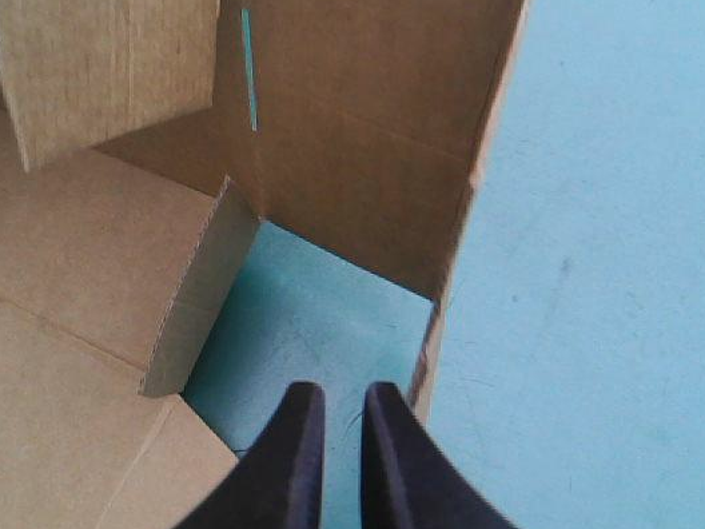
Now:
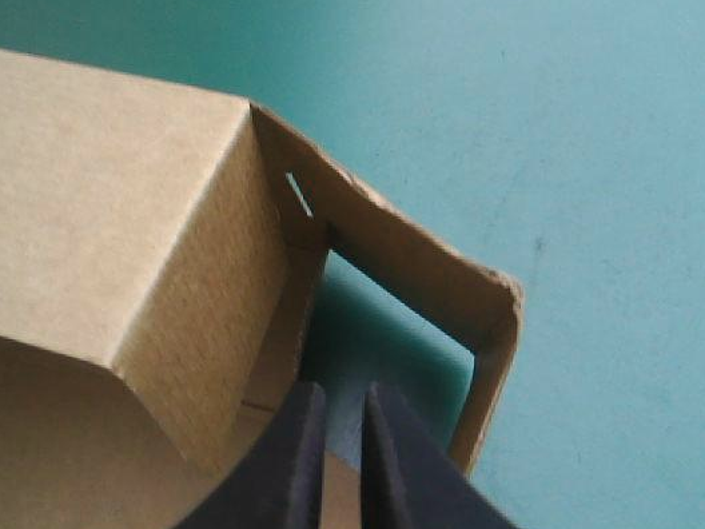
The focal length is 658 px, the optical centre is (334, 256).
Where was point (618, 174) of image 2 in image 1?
[658, 207]
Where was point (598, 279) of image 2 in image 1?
[620, 311]
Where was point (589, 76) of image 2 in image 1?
[645, 103]
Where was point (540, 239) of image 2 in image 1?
[568, 260]
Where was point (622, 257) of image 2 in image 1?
[648, 292]
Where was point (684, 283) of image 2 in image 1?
out of view
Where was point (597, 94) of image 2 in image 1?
[650, 122]
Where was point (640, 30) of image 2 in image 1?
[704, 64]
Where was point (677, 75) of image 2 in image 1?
out of view
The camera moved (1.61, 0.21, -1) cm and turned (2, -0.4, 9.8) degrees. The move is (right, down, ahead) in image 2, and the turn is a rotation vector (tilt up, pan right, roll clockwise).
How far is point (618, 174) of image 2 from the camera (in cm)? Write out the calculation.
In image 1: (658, 207)
Lens distortion: small
With the camera's turn undone = (658, 207) rotated by (-2, 0.4, -9.8) degrees = (651, 175)
Disparity in x = 651 - 618 = 33 px
Pixels from centre = 651 - 334 = 317 px
Depth = (focal length × move right - pixels from centre × move ahead) / disparity = (658 × 1.61 - 317 × (-1)) / 33 = (1059.38 - (-317)) / 33 = 1376.38 / 33 = 41.7 cm
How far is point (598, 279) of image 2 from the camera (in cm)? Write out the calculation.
In image 1: (620, 311)
Lens distortion: small
With the camera's turn undone = (620, 311) rotated by (-2, 0.4, -9.8) degrees = (633, 284)
Disparity in x = 633 - 598 = 35 px
Pixels from centre = 633 - 334 = 299 px
Depth = (focal length × move right - pixels from centre × move ahead) / disparity = (658 × 1.61 - 299 × (-1)) / 35 = (1059.38 - (-299)) / 35 = 1358.38 / 35 = 38.8 cm
